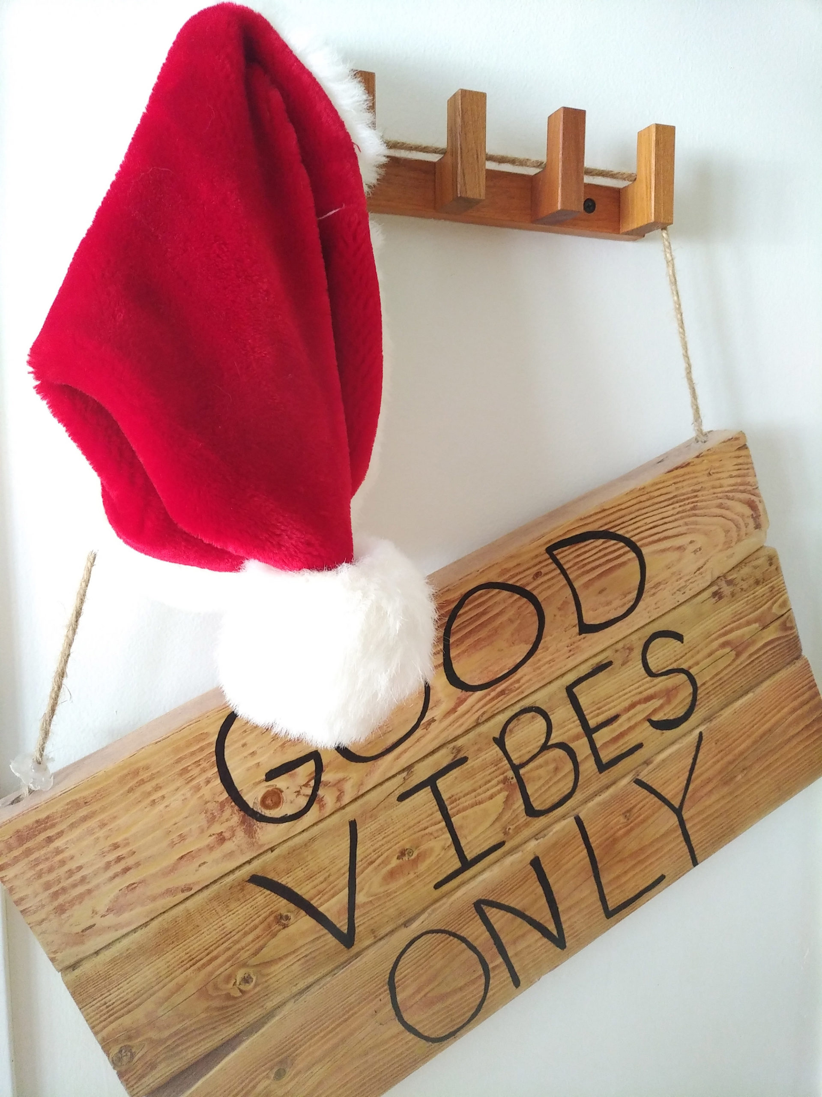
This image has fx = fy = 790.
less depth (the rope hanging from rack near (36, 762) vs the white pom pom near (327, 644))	the white pom pom
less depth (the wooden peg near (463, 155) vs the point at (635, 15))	the wooden peg near (463, 155)
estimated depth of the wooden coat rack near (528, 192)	45.8 cm
